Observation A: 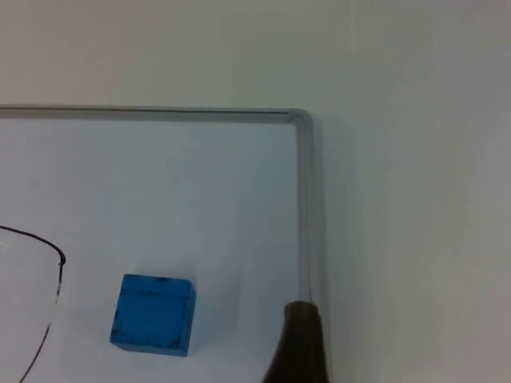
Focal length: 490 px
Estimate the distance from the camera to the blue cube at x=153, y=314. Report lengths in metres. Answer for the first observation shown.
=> 0.350 metres
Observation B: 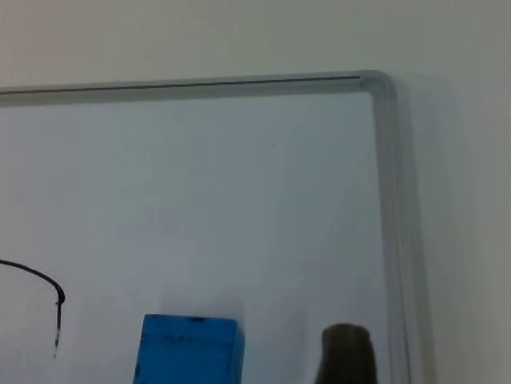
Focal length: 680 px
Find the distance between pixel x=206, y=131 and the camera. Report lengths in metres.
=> 0.479 metres
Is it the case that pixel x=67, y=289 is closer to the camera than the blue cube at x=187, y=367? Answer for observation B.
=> no
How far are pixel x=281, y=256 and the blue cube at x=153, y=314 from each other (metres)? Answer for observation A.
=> 0.124 metres
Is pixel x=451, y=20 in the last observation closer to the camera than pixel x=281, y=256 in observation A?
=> no
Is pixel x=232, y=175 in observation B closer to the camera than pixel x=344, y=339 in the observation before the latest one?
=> no
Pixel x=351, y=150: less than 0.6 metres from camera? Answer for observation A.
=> yes
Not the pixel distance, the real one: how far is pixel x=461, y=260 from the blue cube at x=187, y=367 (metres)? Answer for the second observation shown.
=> 0.180 metres
